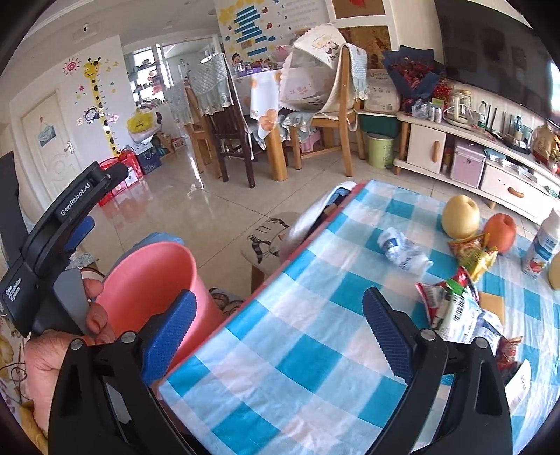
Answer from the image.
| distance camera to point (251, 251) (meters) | 0.642 |
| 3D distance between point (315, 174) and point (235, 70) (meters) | 0.952 |
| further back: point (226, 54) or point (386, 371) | point (226, 54) |
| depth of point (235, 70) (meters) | 1.130 |
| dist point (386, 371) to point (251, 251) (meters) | 0.513 |
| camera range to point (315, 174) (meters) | 1.518 |
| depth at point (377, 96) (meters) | 1.195 |
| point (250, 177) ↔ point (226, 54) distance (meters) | 1.956 |
